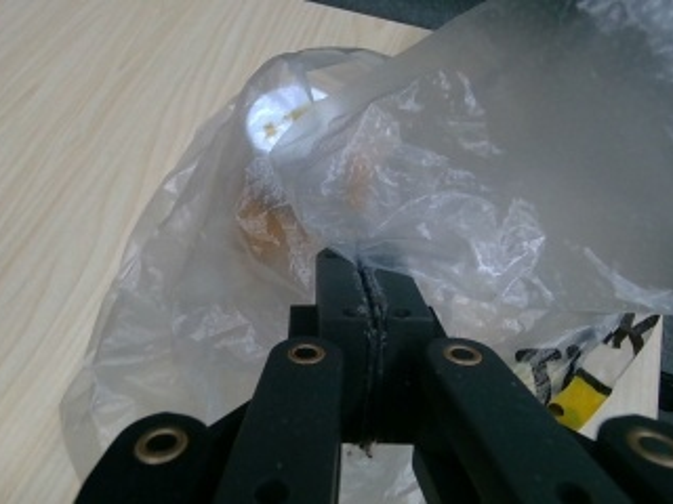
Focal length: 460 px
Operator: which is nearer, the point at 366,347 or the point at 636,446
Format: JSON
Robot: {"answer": "point at 636,446"}
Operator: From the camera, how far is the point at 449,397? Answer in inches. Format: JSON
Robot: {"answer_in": 2.5}
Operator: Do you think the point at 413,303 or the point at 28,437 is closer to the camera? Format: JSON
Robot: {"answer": "point at 413,303"}
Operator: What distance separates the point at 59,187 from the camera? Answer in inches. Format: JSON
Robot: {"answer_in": 12.4}
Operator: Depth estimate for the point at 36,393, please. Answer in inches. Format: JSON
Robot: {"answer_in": 10.0}
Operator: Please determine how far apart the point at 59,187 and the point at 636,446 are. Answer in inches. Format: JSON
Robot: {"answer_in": 14.0}
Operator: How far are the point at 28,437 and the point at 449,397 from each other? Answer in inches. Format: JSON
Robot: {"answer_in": 10.7}
